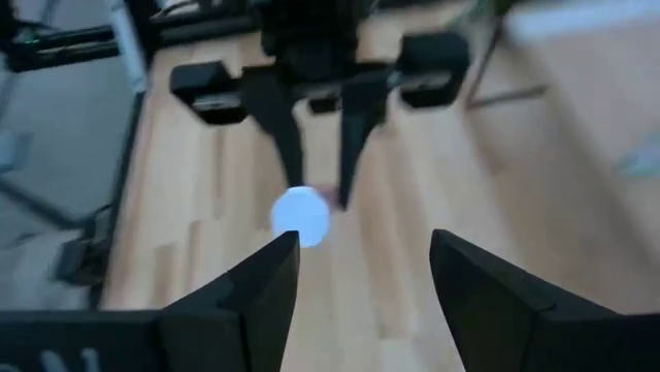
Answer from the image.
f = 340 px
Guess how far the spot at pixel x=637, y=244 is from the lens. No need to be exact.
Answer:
The spot at pixel x=637, y=244 sits about 371 mm away.
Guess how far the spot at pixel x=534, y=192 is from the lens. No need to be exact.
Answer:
The spot at pixel x=534, y=192 sits about 413 mm away.
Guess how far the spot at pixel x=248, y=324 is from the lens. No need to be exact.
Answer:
The spot at pixel x=248, y=324 sits about 62 mm away.
